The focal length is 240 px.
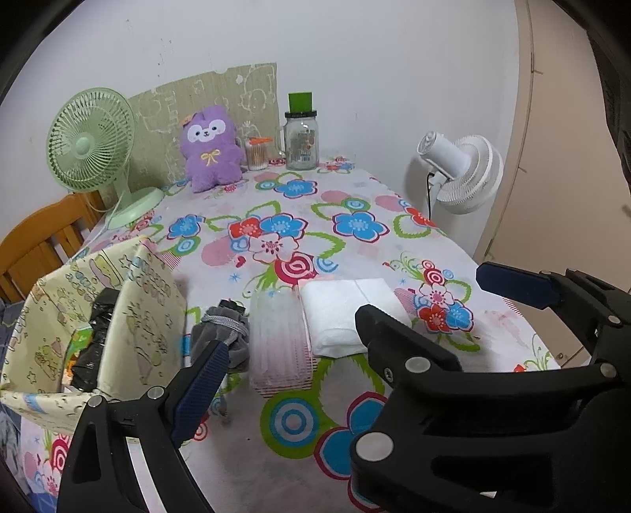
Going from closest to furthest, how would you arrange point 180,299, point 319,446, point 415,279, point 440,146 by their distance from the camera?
point 319,446 → point 180,299 → point 415,279 → point 440,146

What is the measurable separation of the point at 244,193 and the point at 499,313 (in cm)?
46.6

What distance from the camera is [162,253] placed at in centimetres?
31.5

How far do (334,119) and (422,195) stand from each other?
47.8 centimetres

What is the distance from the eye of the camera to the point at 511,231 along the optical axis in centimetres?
91.3

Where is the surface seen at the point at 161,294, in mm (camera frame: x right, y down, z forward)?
(-135, 16, 178)

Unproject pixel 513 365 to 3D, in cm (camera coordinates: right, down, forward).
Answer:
(19.5, 8.9, 17.1)

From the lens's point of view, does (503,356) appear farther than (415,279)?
No

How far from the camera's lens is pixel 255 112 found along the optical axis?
513mm

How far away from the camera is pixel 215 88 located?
0.431 meters

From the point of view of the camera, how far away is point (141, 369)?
0.381ft

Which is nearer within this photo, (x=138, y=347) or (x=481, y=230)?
(x=138, y=347)

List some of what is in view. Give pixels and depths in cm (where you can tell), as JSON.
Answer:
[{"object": "purple plush", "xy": [211, 150], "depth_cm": 43.8}, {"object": "clear pink-striped pack", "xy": [276, 347]}, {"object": "grey drawstring pouch", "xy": [225, 332], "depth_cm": 18.1}, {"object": "yellow fabric box", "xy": [150, 316], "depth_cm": 15.0}, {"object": "folded white cloth", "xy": [347, 312], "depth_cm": 19.7}]

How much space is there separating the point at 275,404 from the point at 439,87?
37.85 inches

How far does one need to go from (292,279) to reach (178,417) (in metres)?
0.212

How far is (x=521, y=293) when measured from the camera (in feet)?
0.338

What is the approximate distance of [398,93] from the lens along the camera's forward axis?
567 mm

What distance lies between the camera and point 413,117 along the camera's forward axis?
2.086 feet
